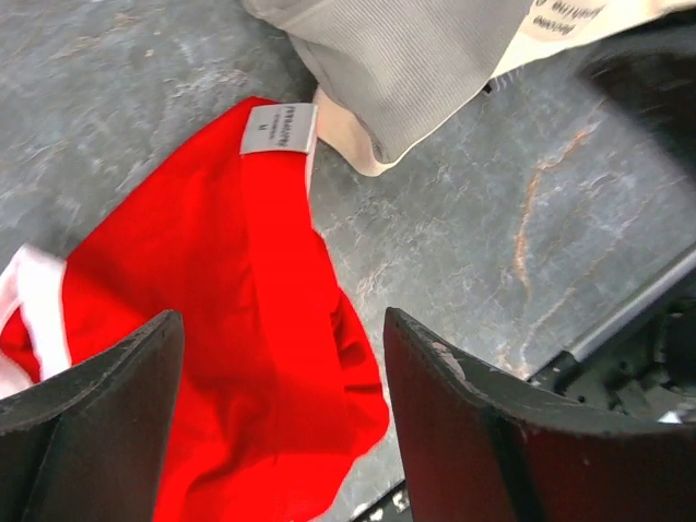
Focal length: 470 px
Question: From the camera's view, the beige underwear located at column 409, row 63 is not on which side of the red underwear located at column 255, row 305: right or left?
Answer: left

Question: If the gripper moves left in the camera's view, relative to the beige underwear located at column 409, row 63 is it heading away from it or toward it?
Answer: away from it

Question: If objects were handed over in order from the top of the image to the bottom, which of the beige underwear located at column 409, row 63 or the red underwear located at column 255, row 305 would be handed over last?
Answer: the red underwear

